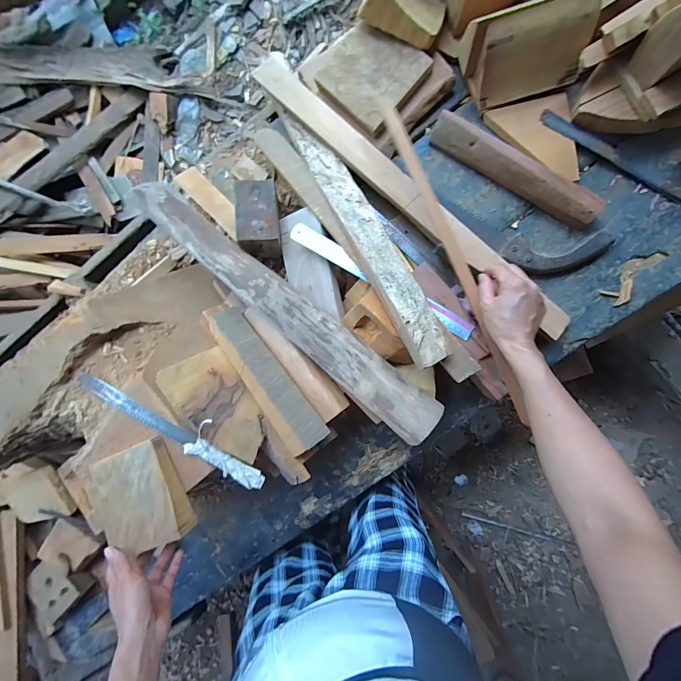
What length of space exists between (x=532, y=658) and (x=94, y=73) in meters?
2.60

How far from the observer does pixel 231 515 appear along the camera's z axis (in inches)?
25.86

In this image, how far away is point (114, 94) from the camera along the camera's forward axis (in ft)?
4.03

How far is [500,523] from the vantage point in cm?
120.6

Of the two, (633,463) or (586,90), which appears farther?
(633,463)

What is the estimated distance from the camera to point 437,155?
584 millimetres

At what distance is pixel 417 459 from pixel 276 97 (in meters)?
1.12

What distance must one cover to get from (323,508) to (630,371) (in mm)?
1044

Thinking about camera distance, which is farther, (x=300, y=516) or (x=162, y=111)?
(x=162, y=111)

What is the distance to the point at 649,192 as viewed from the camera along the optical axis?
1.771ft

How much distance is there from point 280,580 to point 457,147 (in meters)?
0.82

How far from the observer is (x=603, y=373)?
109.9cm

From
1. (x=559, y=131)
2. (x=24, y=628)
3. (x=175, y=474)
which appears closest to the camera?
(x=175, y=474)

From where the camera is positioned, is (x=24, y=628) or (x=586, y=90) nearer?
(x=586, y=90)

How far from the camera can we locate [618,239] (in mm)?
546

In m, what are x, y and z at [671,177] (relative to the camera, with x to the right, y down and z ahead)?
(0.523, -0.257, 0.533)

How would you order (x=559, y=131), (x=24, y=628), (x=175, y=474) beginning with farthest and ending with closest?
(x=24, y=628) → (x=559, y=131) → (x=175, y=474)

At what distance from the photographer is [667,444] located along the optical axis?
1108 millimetres

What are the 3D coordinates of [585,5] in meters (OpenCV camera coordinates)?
(0.325, -0.443, 0.446)

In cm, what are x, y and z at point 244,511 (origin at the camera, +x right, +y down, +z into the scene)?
(-18.5, 32.9, 65.1)

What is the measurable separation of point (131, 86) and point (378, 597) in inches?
65.49

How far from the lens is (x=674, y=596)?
226 mm

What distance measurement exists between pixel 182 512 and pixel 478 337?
499 mm
